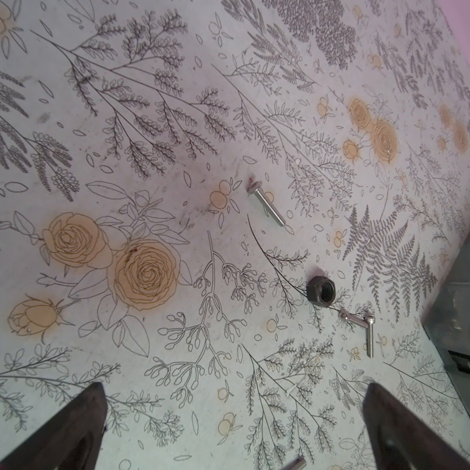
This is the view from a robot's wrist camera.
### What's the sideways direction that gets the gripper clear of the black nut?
Left.

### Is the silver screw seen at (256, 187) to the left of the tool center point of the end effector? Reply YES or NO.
NO.

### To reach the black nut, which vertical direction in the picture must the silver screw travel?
Down.

